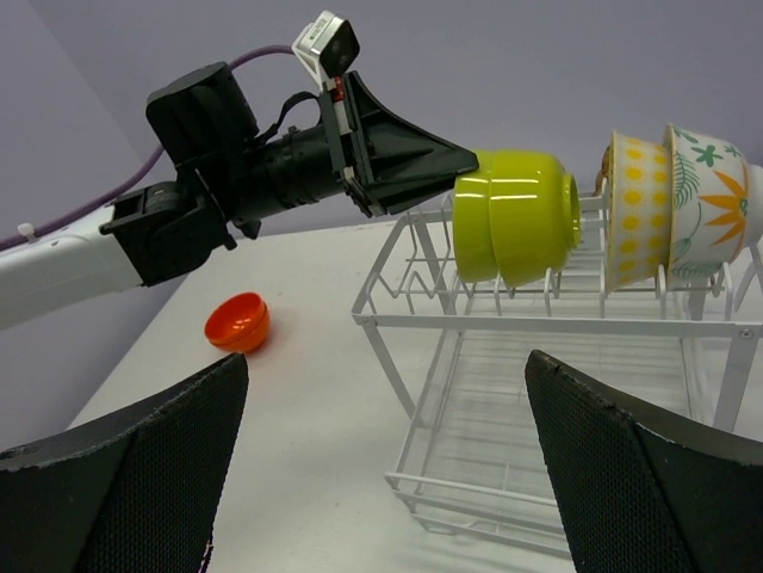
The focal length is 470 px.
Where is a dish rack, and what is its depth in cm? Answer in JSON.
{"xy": [676, 349], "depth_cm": 55.7}
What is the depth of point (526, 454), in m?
0.53
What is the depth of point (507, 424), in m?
0.56
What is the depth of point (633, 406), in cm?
9.6
